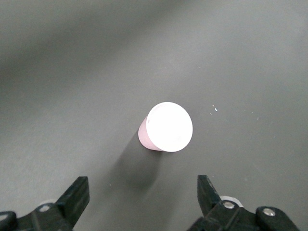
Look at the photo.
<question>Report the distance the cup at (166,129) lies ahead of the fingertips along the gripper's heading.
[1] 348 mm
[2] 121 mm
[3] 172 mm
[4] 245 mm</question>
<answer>2</answer>
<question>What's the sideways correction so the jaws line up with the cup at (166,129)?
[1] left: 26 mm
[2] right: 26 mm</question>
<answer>2</answer>
